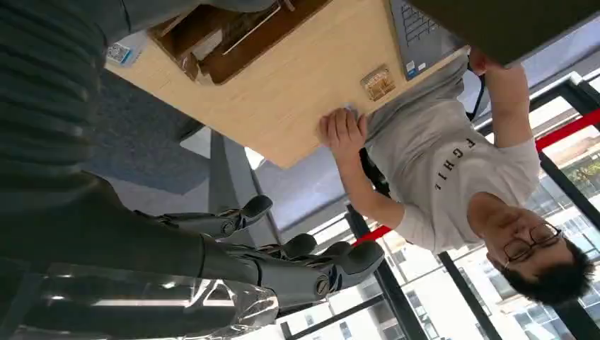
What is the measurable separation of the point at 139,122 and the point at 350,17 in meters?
1.27

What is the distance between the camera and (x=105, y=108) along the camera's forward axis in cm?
128.2

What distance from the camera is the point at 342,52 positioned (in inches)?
19.88

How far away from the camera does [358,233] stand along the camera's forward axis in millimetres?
3598

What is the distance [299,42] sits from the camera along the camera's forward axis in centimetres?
45.3

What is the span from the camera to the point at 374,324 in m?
3.36

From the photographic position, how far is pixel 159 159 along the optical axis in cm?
168.8

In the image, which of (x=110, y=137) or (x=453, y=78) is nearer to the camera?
(x=453, y=78)

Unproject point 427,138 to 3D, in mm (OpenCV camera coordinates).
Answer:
(378, -101, 914)

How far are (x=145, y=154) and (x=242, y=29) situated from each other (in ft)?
5.08

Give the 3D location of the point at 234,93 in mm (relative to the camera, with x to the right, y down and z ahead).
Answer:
(-104, -125, 484)

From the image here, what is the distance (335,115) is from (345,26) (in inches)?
8.08

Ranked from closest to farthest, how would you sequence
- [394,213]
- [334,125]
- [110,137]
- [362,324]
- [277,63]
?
1. [277,63]
2. [334,125]
3. [394,213]
4. [110,137]
5. [362,324]

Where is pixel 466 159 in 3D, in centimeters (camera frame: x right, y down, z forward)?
(45.0, -3.4, 82.6)

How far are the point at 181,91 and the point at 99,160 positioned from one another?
53.63 inches

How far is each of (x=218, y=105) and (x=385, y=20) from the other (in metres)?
0.30

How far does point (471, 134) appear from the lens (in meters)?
0.88

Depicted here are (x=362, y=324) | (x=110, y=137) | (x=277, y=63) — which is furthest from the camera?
(x=362, y=324)

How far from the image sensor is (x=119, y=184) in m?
1.74

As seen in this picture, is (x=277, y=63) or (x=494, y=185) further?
(x=494, y=185)

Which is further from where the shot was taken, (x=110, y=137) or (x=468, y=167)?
(x=110, y=137)

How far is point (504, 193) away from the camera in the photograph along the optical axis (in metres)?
0.80

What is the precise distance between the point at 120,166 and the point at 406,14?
1.61 meters
